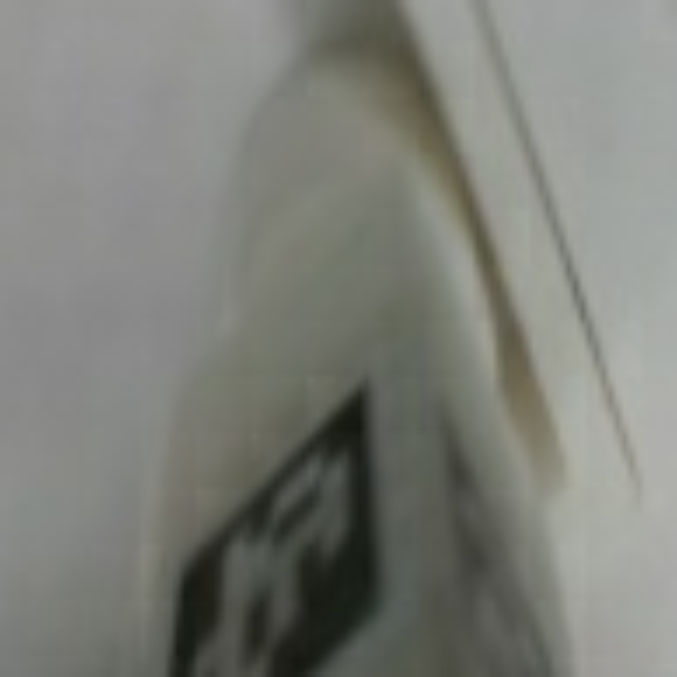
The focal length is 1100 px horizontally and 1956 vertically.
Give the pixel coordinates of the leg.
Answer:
[338,603]

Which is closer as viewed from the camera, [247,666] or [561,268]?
[247,666]

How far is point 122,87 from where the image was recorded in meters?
0.15

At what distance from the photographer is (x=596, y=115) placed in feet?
0.41

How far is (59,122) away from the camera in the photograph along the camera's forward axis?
0.491 ft

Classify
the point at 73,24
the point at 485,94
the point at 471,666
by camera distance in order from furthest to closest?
1. the point at 73,24
2. the point at 485,94
3. the point at 471,666

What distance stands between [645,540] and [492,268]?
0.03 m

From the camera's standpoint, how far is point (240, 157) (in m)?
0.15

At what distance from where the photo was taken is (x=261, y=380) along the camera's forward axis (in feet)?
0.34

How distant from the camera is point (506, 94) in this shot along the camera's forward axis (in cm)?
12.5

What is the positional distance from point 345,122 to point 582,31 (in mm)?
28

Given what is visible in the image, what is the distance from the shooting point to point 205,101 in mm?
150

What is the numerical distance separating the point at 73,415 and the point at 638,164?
81 mm

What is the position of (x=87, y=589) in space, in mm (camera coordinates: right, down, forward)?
(-36, 20, 166)

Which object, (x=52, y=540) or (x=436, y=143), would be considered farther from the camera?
(x=52, y=540)

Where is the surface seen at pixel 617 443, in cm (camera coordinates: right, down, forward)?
(3.5, 0.7, 13.4)

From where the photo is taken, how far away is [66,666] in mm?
168

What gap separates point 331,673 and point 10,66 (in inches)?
3.25
